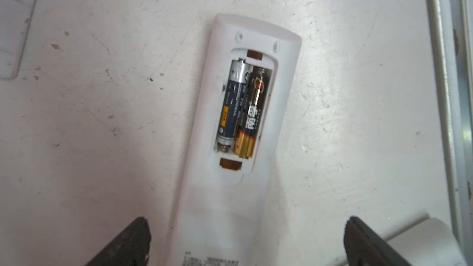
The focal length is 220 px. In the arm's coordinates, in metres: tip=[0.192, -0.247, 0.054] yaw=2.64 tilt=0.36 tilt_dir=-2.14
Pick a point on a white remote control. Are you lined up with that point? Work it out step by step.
White remote control: pixel (230, 185)
Where the gripper would land: (244, 198)
Error right in the picture ≈ -0.008 m
Error up in the picture ≈ 0.007 m
Picture right, in the arm's axes = (cos(yaw), sin(yaw)) = (cos(2.64), sin(2.64)) = (-0.877, 0.481)
Picture up, in the arm's axes = (-sin(yaw), cos(yaw)) = (-0.481, -0.877)
Move = error right × picture right + error up × picture up = -0.008 × (-0.877, 0.481) + 0.007 × (-0.481, -0.877) = (0.004, -0.010) m
Goal = tip + move = (0.192, -0.247) + (0.004, -0.010) = (0.196, -0.257) m
Length of the move = √(0.004² + (-0.010)²) = 0.011 m
Lined up (within 0.02 m)? 0.011 < 0.02, so yes
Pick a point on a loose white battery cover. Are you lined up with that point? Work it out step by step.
Loose white battery cover: pixel (3, 20)
Where the gripper would land: (244, 198)
Error right in the picture ≈ -0.132 m
Error up in the picture ≈ 0.092 m
Picture right, in the arm's axes = (cos(yaw), sin(yaw)) = (cos(2.64), sin(2.64)) = (-0.877, 0.481)
Picture up, in the arm's axes = (-sin(yaw), cos(yaw)) = (-0.481, -0.877)
Move = error right × picture right + error up × picture up = -0.132 × (-0.877, 0.481) + 0.092 × (-0.481, -0.877) = (0.072, -0.144) m
Goal = tip + move = (0.192, -0.247) + (0.072, -0.144) = (0.264, -0.391) m
Length of the move = √(0.072² + (-0.144)²) = 0.161 m
Lined up (within 0.02 m)? 0.161 ≥ 0.02, so no
